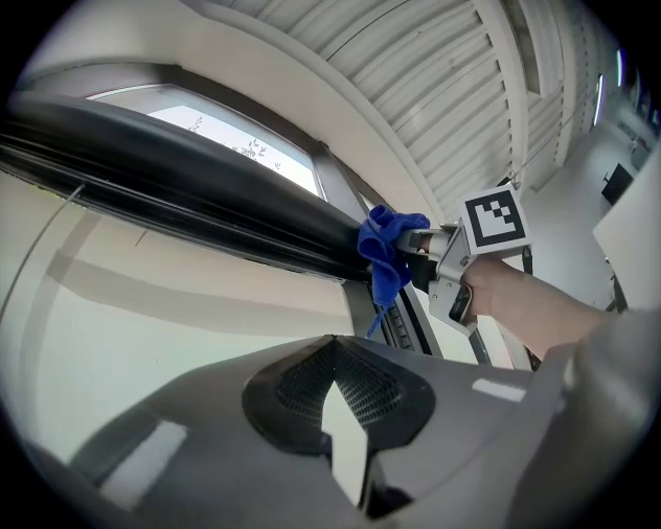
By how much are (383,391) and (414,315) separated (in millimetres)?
206

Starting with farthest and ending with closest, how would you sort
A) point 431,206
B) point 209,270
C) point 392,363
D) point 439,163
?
point 431,206
point 439,163
point 209,270
point 392,363

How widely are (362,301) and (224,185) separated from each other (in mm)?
256

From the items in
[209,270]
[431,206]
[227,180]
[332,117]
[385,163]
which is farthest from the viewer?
[431,206]

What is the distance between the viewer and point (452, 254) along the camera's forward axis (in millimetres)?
142

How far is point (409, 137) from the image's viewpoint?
1.018 metres

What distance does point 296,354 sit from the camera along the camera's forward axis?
7.8 centimetres

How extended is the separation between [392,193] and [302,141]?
0.871 m

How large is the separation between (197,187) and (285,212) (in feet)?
0.274

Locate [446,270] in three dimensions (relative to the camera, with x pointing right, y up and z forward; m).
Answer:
(0.123, -0.006, 0.147)

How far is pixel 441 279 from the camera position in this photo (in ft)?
0.533

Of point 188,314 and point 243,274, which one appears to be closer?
point 188,314

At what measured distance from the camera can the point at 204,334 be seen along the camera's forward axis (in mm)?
119

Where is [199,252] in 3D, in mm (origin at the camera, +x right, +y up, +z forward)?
(-152, 14, 153)

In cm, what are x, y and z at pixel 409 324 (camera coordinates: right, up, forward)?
(12.3, -9.4, 22.3)

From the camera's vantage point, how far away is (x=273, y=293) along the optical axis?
198 mm

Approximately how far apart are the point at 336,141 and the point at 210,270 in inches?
40.31

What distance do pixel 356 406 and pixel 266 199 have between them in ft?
0.596

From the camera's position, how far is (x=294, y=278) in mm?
236

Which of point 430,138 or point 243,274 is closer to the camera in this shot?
point 243,274

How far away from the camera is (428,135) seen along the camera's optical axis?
3.263ft

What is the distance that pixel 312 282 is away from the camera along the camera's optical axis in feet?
0.842

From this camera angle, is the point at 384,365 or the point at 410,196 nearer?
the point at 384,365
